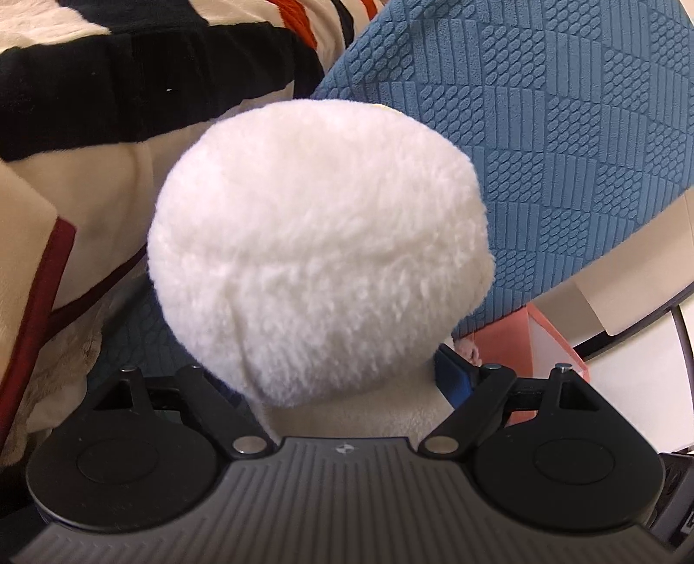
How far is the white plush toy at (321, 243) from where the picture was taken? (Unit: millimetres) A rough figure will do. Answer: 79 mm.
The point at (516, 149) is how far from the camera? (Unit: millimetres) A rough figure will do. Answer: 271 mm.
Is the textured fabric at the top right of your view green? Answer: No, it is blue.
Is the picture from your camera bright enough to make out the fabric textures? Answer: Yes, bright and fairly clear
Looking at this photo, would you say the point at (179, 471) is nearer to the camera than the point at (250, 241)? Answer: Yes.
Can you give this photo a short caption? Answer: Fluffy white object at the gripper
